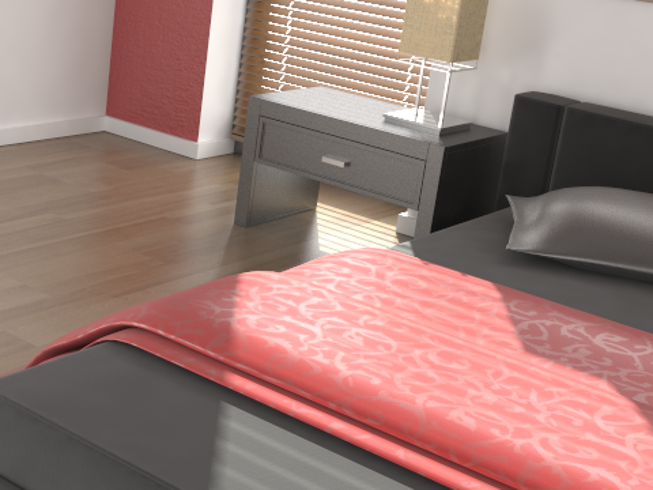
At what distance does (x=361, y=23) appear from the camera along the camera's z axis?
4356 mm

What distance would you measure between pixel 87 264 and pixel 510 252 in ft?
3.86

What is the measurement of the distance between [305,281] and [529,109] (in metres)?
1.39

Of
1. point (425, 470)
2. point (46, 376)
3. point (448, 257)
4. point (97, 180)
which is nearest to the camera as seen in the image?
point (425, 470)

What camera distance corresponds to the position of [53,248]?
135 inches

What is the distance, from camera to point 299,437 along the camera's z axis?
1.83m

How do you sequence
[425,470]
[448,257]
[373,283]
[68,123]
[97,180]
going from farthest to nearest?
[68,123], [97,180], [448,257], [373,283], [425,470]

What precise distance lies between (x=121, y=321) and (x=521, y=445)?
73 centimetres

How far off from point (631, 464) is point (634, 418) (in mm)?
173

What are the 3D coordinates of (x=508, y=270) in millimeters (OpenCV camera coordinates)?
(408, 56, 2784)

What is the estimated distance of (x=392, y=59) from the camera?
14.0 ft

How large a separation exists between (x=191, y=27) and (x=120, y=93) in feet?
1.53

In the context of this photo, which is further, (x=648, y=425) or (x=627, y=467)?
(x=648, y=425)

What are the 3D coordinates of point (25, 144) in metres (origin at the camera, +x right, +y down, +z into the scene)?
(-1.14, -0.38, 4.49)

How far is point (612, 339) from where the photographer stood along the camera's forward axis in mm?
2339

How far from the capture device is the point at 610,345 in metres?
2.32

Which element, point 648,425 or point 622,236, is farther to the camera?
point 622,236

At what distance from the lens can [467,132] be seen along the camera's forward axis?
3.65m

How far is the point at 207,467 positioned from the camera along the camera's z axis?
5.58 feet

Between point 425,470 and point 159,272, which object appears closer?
point 425,470

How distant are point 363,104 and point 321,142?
297mm

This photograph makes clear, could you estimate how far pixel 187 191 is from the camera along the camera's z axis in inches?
165

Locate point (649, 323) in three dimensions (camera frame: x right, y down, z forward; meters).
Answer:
(0.66, 0.16, 2.57)
